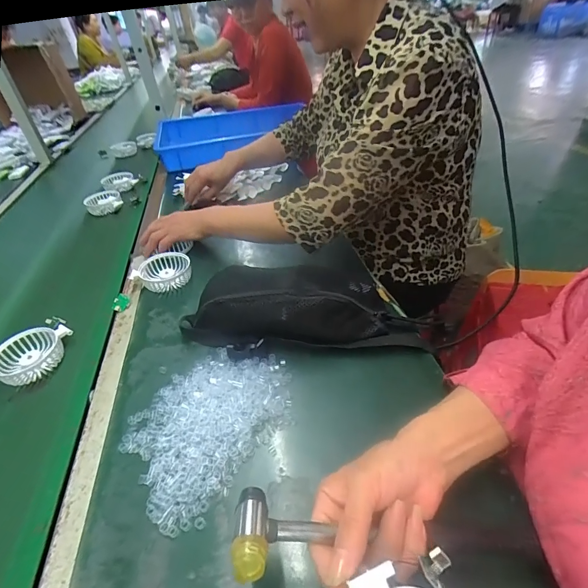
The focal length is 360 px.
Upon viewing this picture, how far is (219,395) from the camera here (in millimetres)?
423

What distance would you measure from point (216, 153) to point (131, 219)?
32.5 centimetres

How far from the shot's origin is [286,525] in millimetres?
260

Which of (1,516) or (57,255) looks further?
(57,255)

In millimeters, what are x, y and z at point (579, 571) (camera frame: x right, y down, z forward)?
(185, 180, 232)

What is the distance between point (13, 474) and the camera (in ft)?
1.287

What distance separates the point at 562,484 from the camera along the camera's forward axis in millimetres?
257

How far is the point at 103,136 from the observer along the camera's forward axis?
1.719 m

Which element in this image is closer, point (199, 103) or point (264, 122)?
point (264, 122)

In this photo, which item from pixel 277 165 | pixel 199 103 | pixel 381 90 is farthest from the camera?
pixel 199 103

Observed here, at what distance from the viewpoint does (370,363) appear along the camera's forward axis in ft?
1.563

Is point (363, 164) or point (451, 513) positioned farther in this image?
point (363, 164)

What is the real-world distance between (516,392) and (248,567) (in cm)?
26.6

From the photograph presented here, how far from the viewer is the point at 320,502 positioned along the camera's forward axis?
0.283 m

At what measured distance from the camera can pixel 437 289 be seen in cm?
78.2

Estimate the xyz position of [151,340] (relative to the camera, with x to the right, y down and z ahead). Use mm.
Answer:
(-212, 69, 534)

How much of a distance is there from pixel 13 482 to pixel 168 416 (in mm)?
171

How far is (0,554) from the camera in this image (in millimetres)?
346

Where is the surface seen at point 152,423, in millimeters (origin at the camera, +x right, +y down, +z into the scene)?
(-164, 151, 417)

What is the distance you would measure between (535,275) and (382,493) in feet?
2.934

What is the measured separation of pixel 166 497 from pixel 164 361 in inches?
7.37

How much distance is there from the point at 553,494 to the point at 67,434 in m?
0.491

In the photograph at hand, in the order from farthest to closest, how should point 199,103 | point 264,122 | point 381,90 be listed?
point 199,103
point 264,122
point 381,90
